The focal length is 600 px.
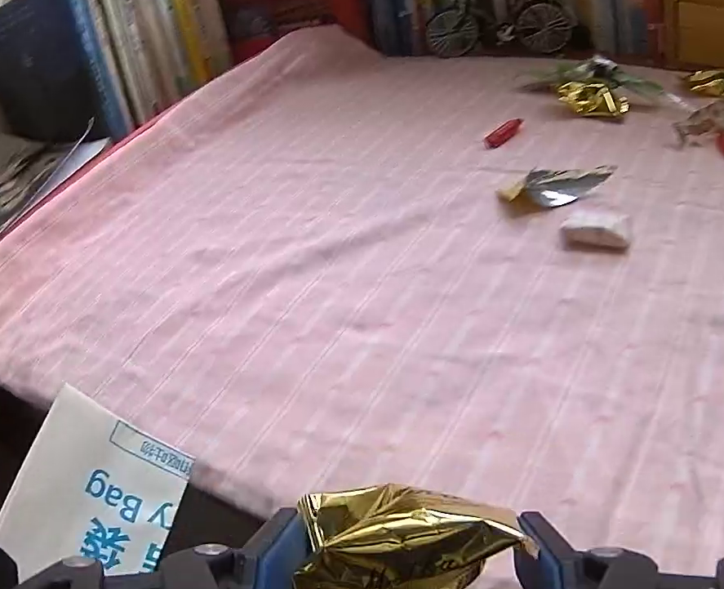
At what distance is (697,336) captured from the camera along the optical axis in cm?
27.5

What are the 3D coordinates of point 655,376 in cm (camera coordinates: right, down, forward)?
(13.9, 3.6, 26.4)

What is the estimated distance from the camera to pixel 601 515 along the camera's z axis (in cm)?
21.7

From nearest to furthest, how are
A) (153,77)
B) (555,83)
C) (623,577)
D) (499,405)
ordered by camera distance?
1. (623,577)
2. (499,405)
3. (555,83)
4. (153,77)

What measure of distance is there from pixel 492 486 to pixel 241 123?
20.40 inches

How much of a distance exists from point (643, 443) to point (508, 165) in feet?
0.85

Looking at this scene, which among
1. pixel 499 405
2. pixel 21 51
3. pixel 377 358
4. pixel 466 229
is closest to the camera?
pixel 499 405

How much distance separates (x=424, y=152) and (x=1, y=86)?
563 mm

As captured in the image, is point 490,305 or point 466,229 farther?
point 466,229

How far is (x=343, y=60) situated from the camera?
0.71 metres

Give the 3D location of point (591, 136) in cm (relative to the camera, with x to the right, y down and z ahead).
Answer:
(18.1, -13.1, 45.6)

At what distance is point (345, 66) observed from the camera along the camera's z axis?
2.336 ft

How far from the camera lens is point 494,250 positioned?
364 mm

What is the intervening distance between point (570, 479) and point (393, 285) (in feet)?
0.54

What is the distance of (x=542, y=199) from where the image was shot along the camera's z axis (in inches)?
15.19

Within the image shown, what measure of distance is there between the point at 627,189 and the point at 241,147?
14.61 inches

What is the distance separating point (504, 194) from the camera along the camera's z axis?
1.316 ft

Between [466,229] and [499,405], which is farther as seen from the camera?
[466,229]

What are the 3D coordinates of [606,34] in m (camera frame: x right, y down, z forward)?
(0.273, -0.309, 0.620)

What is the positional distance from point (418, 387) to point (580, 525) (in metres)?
0.11

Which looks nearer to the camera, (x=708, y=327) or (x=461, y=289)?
(x=708, y=327)

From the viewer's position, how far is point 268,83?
681 millimetres

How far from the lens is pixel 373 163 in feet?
1.61
